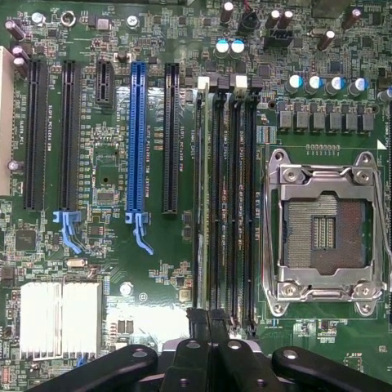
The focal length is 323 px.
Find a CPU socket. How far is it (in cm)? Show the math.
Pixel: (328, 231)
Opposite edges: (327, 166), (327, 300)
Size in the image = 300 − 166 = 134 px
Actual size ≈ 8.3 cm
Distance from the camera = focal length × actual size ÷ size in the image = 323 × 8.3 ÷ 134 = 20.0 cm
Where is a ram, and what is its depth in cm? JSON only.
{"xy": [206, 197], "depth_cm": 19.6}
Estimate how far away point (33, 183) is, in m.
0.191
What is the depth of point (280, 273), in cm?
19.5
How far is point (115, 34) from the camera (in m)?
0.201
